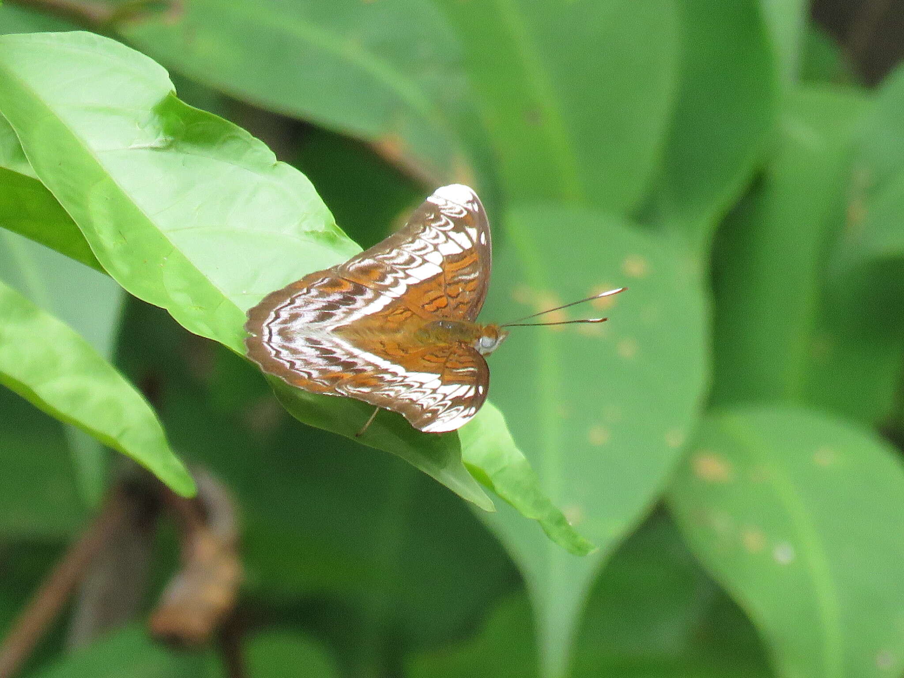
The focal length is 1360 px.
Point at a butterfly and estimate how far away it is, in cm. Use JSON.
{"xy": [394, 320], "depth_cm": 21.9}
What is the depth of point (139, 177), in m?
0.177
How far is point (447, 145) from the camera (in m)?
0.317
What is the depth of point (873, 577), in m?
0.284
